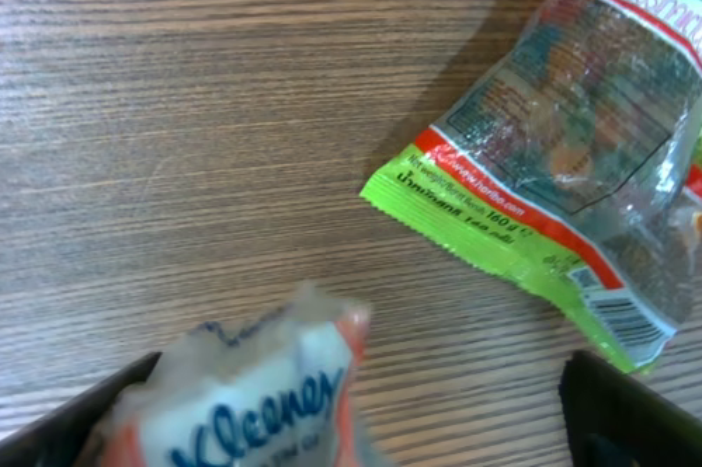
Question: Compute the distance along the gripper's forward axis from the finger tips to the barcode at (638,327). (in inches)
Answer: 2.6 inches

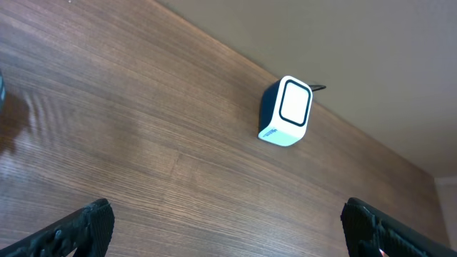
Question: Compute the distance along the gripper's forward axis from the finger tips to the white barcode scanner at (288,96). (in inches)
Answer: 14.5 inches

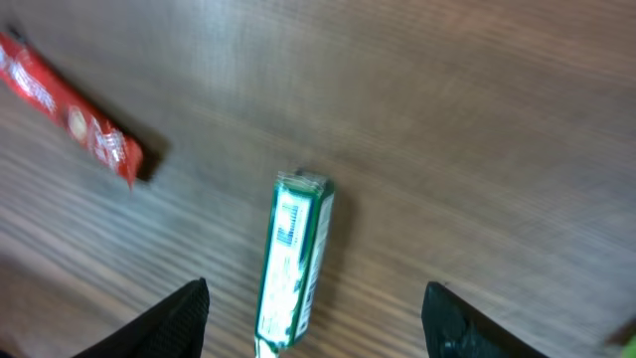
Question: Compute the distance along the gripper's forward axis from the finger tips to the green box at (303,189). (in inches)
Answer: 2.6 inches

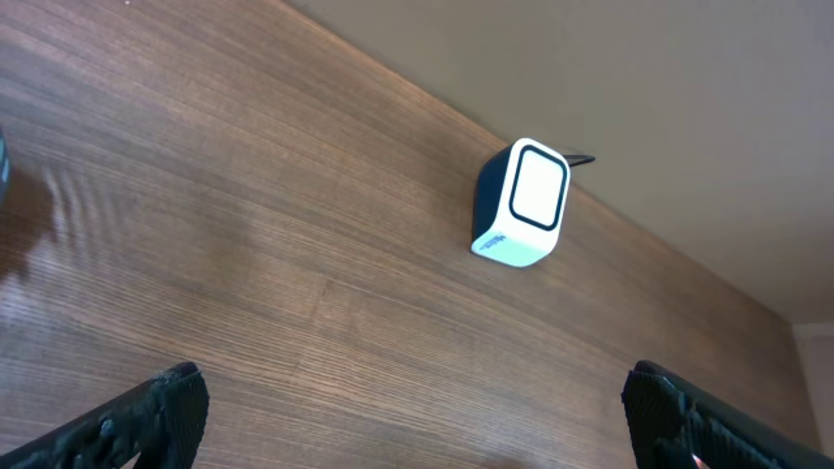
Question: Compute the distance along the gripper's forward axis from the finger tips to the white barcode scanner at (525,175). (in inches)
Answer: 14.5 inches

